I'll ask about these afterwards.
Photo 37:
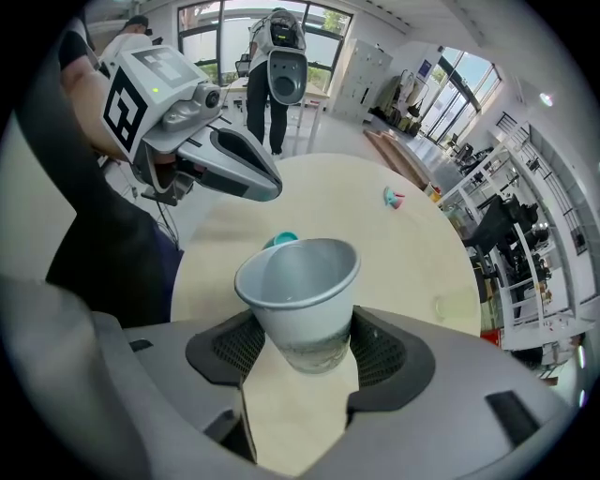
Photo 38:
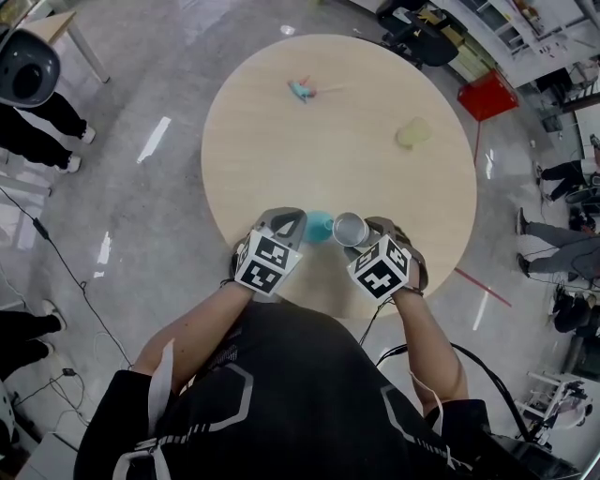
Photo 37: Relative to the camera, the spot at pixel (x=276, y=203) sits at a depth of 31.8 cm.
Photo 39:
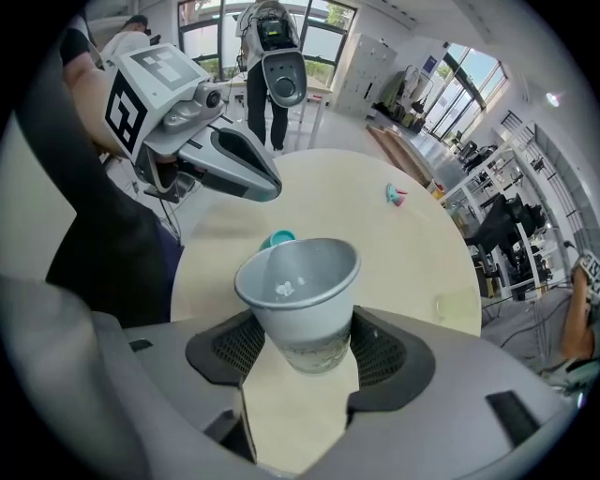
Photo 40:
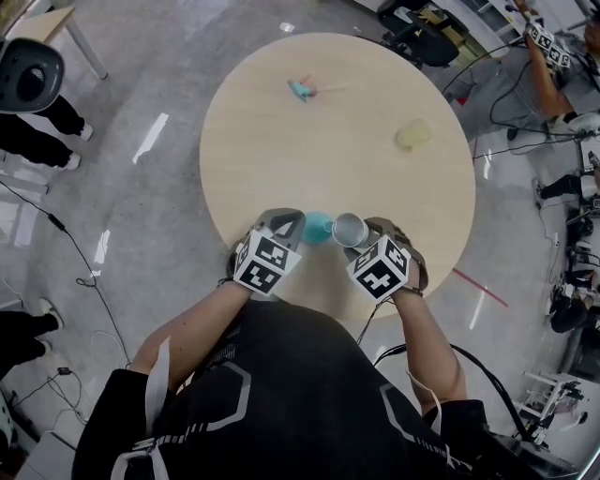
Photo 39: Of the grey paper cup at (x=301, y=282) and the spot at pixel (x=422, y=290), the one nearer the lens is the grey paper cup at (x=301, y=282).
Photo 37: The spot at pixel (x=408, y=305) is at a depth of 26.9 cm.
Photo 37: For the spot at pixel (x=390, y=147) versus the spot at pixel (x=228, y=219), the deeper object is the spot at pixel (x=390, y=147).
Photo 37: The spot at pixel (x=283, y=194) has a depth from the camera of 33.5 cm.
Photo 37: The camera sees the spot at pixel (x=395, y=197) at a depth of 40.3 cm.
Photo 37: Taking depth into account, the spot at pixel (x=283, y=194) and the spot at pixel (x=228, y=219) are 14.2 cm apart.
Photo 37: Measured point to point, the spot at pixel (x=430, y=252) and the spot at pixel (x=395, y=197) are 20.5 cm apart.
